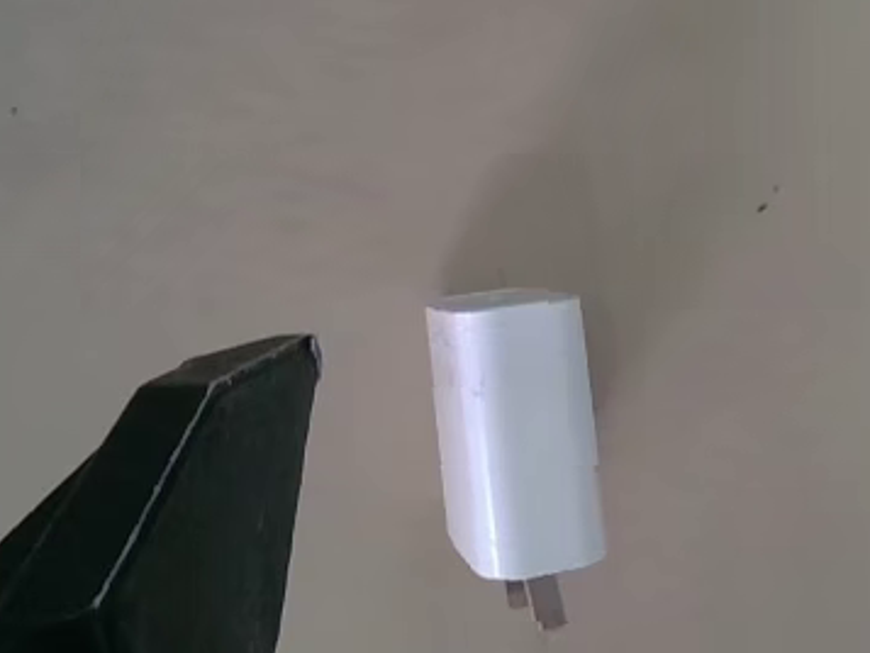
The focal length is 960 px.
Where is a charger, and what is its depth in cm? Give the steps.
Location: (515, 432)
Edge pixels: (442, 468), (597, 451)
Apparent span = √((597 - 442)² + (468 - 451)²) = 156 px
Actual span ≈ 2.7 cm
Depth = focal length × actual span / apparent span = 960 × 2.7 / 156 = 16.6 cm
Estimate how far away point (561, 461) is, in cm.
16.5
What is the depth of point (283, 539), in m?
0.094
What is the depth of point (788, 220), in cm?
21.0
